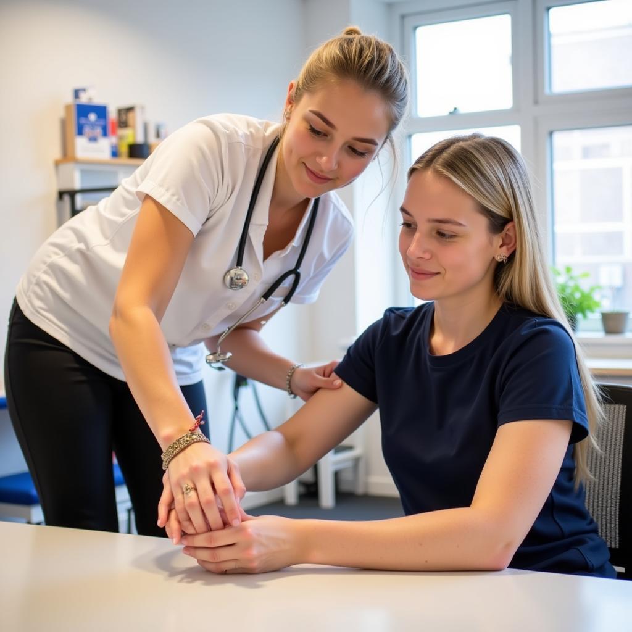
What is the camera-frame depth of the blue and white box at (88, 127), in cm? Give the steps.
Edges: (88, 103), (88, 159)
Actual size across the line of sight ~ 23.5 cm
Apparent size = 159 - 103 = 56 px
Focal length ~ 850 px
Distance = focal length * actual size / apparent size = 850 * 23.5 / 56 = 356.7 cm
